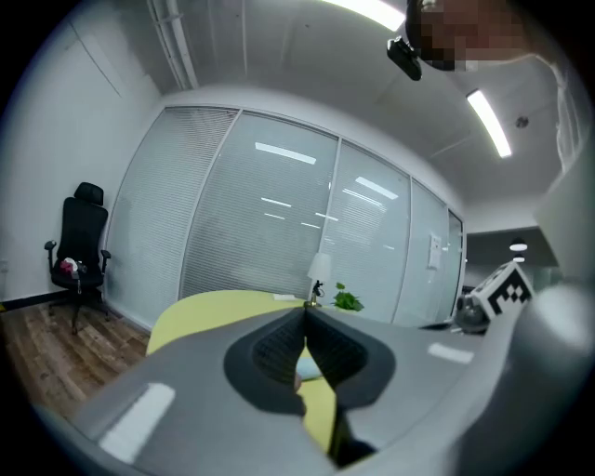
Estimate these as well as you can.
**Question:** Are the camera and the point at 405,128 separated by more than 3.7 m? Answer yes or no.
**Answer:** no

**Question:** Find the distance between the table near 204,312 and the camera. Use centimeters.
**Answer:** about 49.2 cm

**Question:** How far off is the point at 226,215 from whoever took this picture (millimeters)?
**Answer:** about 1032 mm

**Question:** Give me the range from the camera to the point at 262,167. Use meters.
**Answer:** about 1.121 m

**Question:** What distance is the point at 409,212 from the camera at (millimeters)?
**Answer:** about 1480 mm

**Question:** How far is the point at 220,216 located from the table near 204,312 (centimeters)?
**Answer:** about 75.9 cm

